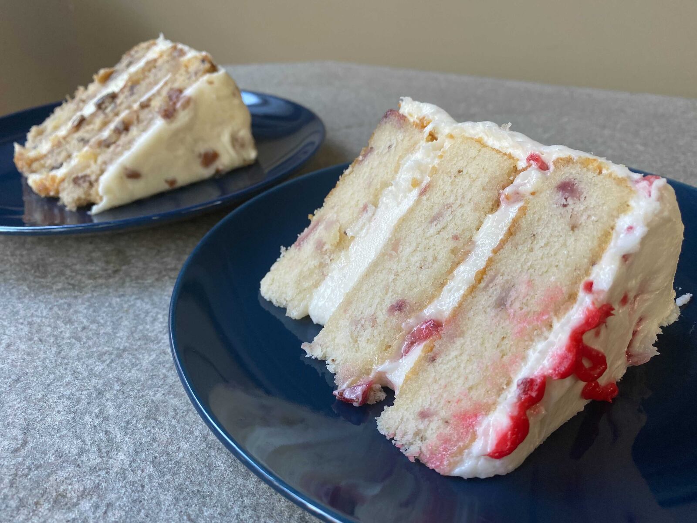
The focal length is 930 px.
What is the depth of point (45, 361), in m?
0.30
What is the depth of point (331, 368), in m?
0.28
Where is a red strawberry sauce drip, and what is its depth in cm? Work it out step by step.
Pixel: (561, 372)
Endpoints: (493, 457), (613, 308)
Apparent size = sqrt((613 - 493)**2 + (457 - 308)**2) = 191 px
Real size ~ 5.0 cm
Distance from the camera = focal length * real size / apparent size = 930 * 5.0 / 191 = 24.3 cm
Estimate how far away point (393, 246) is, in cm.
29.5
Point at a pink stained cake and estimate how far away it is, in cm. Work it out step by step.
Pixel: (480, 283)
Endpoints: (268, 297), (672, 273)
Apparent size = sqrt((672 - 268)**2 + (297 - 273)**2) = 405 px
Real size ~ 11.5 cm
Distance from the camera = focal length * real size / apparent size = 930 * 11.5 / 405 = 26.4 cm
